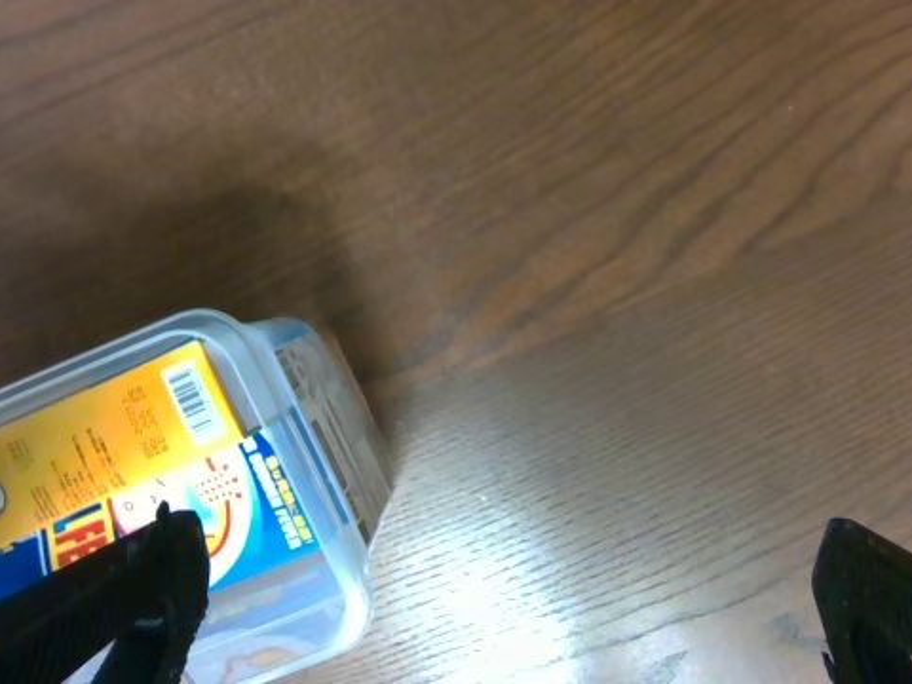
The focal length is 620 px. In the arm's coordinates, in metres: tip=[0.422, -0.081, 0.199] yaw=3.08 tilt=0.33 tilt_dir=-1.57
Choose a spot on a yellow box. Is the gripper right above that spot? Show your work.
Yellow box: at (145, 420)
Where the gripper would land: (519, 367)
Offset right in the picture: about -0.133 m
Offset up in the picture: about -0.007 m
Picture right, in the arm's axes = (cos(yaw), sin(yaw)) = (cos(3.08), sin(3.08)) = (-0.998, 0.062)
Picture up, in the arm's axes = (-sin(yaw), cos(yaw)) = (-0.062, -0.998)
Move = offset right * picture right + offset up * picture up = -0.133 * (-0.998, 0.062) + (-0.007) * (-0.062, -0.998) = (0.133, -0.001) m
New position = tip + move = (0.422, -0.081) + (0.133, -0.001) = (0.555, -0.082) m
Distance to move = sqrt(0.133^2 + (-0.001)^2) = 0.133 m
Lined up (within 0.02 m)? 0.133 >= 0.02, so no
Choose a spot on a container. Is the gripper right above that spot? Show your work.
Container: at (289, 616)
Where the gripper would land: (519, 367)
Offset right in the picture: about -0.094 m
Offset up in the picture: about -0.096 m
Picture right, in the arm's axes = (cos(yaw), sin(yaw)) = (cos(3.08), sin(3.08)) = (-0.998, 0.062)
Picture up, in the arm's axes = (-sin(yaw), cos(yaw)) = (-0.062, -0.998)
Move = offset right * picture right + offset up * picture up = -0.094 * (-0.998, 0.062) + (-0.096) * (-0.062, -0.998) = (0.100, 0.090) m
New position = tip + move = (0.422, -0.081) + (0.100, 0.090) = (0.522, 0.009) m
Distance to move = sqrt(0.100^2 + 0.090^2) = 0.135 m
Lined up (within 0.02 m)? 0.135 >= 0.02, so no
